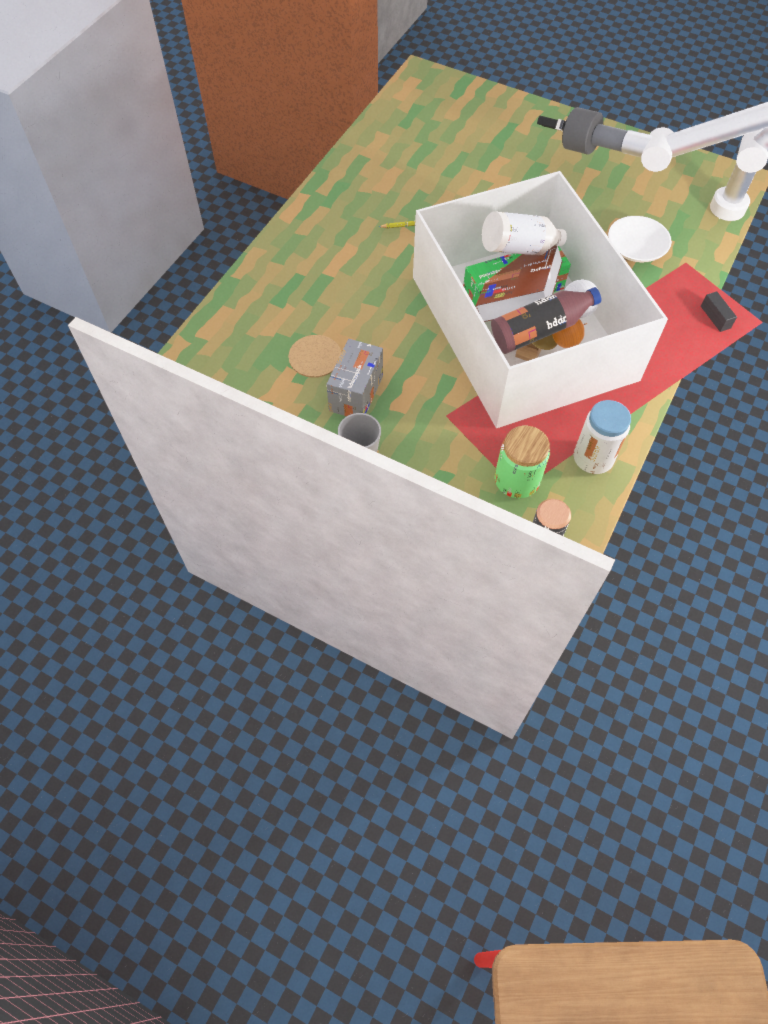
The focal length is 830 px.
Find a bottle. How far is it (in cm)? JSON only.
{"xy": [542, 318], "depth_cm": 139.5}
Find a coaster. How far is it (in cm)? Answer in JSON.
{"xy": [314, 356], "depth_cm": 157.9}
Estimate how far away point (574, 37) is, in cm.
331.6
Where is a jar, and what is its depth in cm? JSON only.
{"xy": [602, 436], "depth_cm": 136.0}
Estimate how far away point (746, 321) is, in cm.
163.0
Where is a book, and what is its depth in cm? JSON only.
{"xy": [519, 284], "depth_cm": 151.5}
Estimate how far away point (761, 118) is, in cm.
155.5
